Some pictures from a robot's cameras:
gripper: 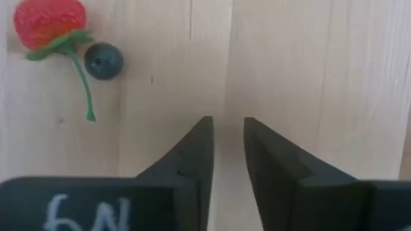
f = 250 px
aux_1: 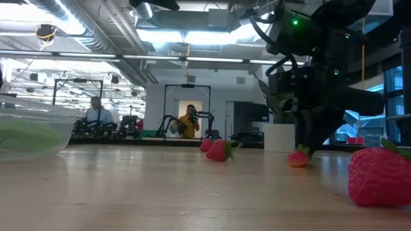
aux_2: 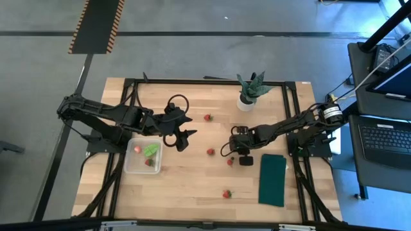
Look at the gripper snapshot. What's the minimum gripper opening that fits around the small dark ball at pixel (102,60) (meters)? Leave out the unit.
0.016
